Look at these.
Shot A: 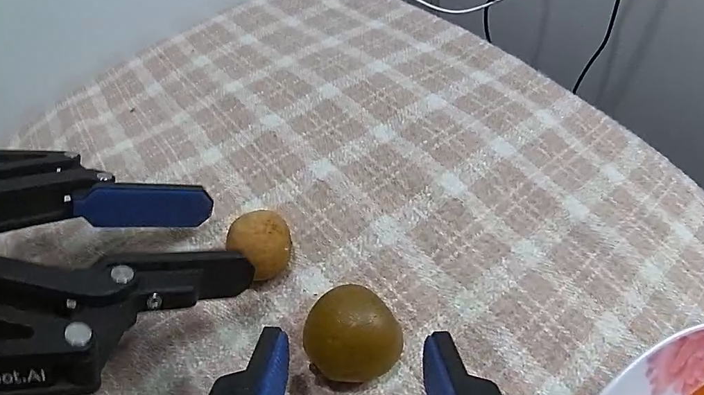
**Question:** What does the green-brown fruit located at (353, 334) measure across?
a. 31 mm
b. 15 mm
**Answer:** a

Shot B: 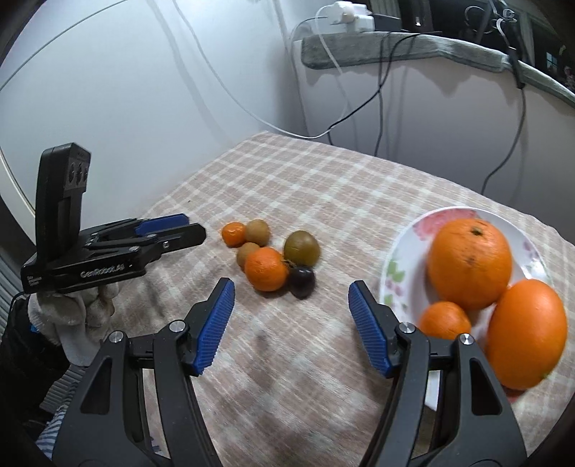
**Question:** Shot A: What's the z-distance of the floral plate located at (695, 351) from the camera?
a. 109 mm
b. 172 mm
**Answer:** a

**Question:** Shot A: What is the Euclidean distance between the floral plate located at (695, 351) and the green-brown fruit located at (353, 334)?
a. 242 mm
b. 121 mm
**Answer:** b

